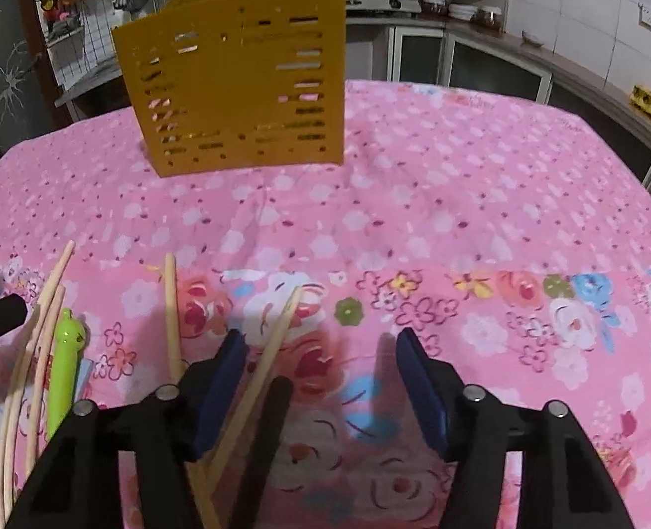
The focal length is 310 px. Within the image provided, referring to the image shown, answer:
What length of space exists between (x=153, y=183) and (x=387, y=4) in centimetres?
124.2

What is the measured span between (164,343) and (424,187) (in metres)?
0.18

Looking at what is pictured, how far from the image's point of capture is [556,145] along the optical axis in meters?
0.26

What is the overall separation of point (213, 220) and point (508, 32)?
1.88 m

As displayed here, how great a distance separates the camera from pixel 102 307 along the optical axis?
14.2 centimetres

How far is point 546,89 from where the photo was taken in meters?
0.73

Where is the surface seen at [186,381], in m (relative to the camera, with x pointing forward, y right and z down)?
(0.080, -0.041, 0.035)

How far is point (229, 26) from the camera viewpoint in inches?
5.28

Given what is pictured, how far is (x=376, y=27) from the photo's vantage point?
925 millimetres

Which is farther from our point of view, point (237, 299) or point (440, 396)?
point (237, 299)

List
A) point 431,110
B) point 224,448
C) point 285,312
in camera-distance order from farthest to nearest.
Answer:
point 431,110
point 285,312
point 224,448

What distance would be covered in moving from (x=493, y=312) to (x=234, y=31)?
0.21m

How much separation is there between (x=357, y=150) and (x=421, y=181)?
0.06 metres

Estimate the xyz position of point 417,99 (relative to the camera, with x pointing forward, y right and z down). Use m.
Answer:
(0.296, 0.103, -0.182)

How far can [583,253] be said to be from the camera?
16.0 cm

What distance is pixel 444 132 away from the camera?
9.79 inches

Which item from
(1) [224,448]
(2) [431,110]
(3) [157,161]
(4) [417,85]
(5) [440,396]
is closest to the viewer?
(5) [440,396]

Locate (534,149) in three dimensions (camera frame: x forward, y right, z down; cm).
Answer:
(24.3, 21.4, -11.4)

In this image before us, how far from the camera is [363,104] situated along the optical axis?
28.0cm

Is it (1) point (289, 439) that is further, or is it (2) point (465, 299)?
(2) point (465, 299)

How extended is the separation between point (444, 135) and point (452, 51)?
1204 millimetres

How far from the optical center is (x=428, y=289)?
0.485 ft

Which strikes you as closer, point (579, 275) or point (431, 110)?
point (579, 275)
